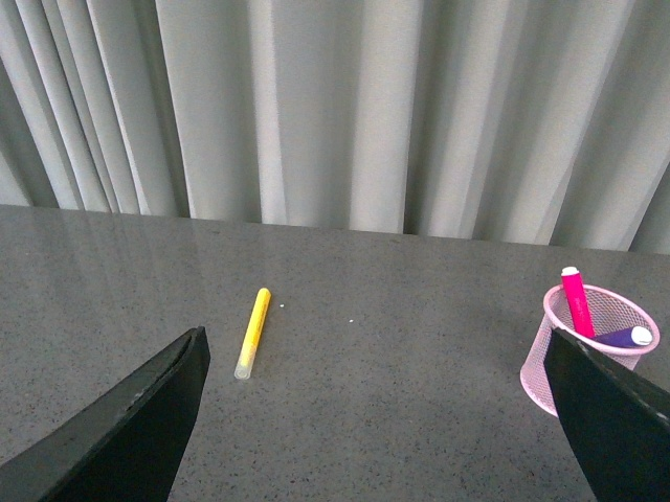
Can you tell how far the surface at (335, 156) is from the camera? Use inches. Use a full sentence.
Measured from the camera, the surface at (335, 156) is 25.5 inches away.
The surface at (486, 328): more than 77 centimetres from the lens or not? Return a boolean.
false
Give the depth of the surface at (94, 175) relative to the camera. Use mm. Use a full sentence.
The z-distance from the camera to the surface at (94, 175) is 663 millimetres.
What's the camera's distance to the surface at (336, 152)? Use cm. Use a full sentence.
Measured from the camera, the surface at (336, 152) is 64.5 centimetres away.
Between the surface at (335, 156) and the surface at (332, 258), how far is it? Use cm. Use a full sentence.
From the surface at (332, 258) to the surface at (335, 156) it is 16.4 centimetres.
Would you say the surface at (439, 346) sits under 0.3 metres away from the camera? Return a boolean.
false
